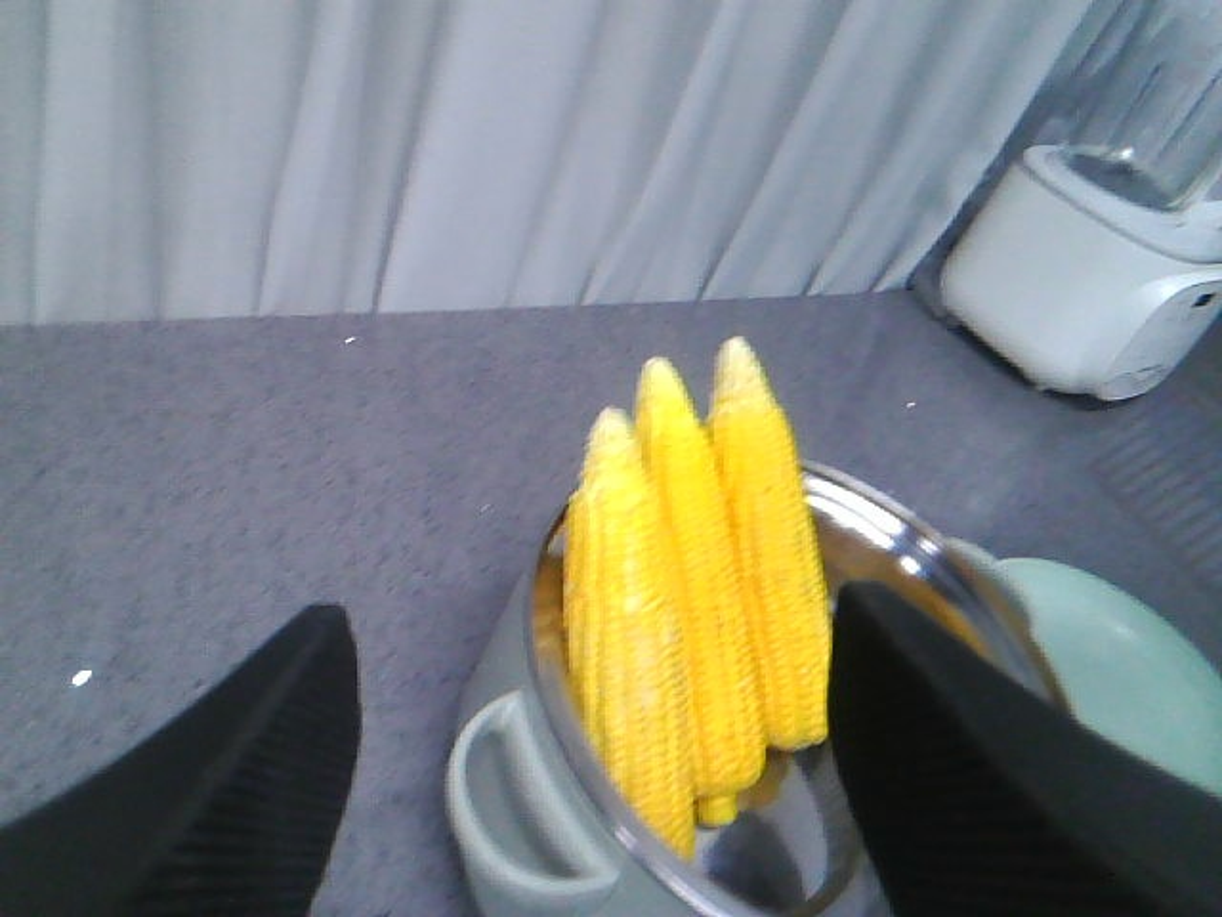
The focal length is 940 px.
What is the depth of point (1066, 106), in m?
0.87
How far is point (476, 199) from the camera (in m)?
0.67
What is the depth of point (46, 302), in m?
0.58
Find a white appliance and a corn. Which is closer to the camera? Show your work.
White appliance: pixel (1093, 287), depth: about 82.6 cm
Corn: pixel (753, 438), depth: about 42.6 cm
Comparison: 42.6 < 82.6
Closer to the camera: corn
